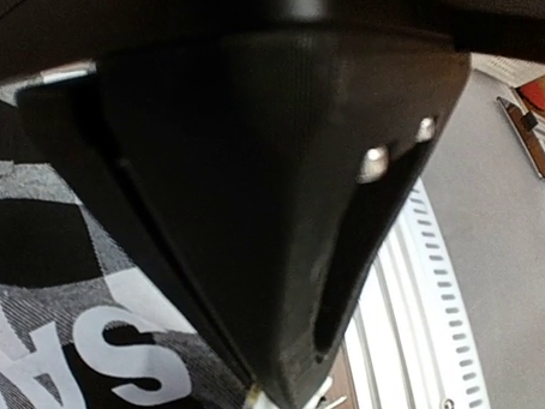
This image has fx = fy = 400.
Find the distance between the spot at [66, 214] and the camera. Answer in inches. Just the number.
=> 5.9
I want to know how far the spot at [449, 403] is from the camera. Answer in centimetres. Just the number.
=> 24.4
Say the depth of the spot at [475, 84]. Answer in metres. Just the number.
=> 0.588
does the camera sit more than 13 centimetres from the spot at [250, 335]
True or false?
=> False.
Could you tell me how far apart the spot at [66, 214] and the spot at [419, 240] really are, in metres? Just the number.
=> 0.265
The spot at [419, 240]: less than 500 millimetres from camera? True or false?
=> True.
